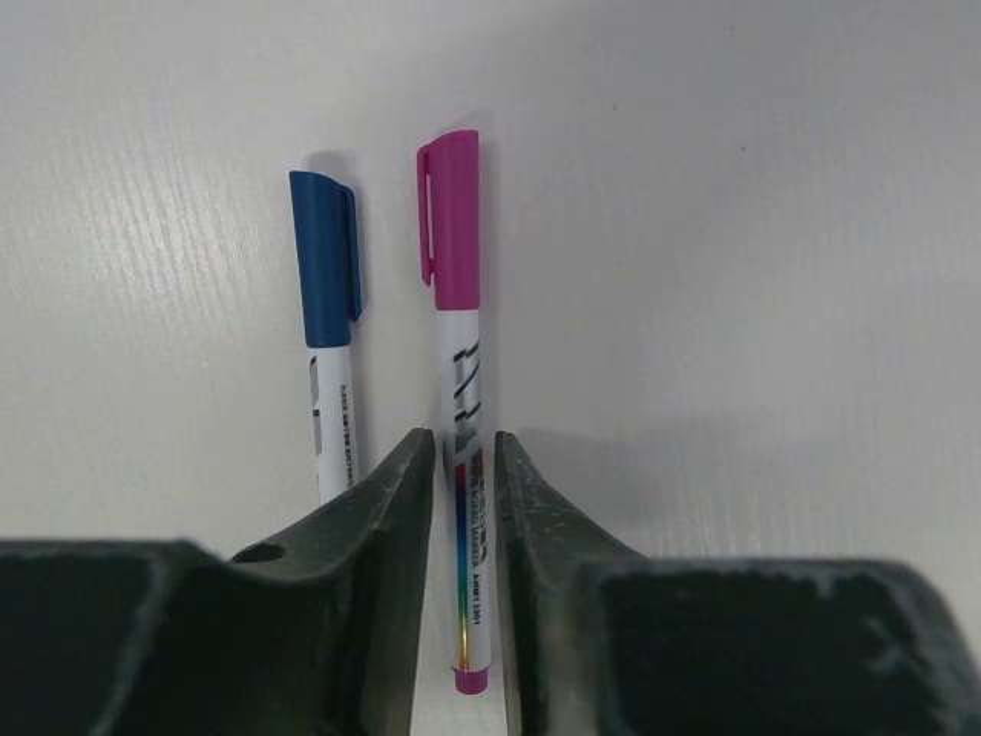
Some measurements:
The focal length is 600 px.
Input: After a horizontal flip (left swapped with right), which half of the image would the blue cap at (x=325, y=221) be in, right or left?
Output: right
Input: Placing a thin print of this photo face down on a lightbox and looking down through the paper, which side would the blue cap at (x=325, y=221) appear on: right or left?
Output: right
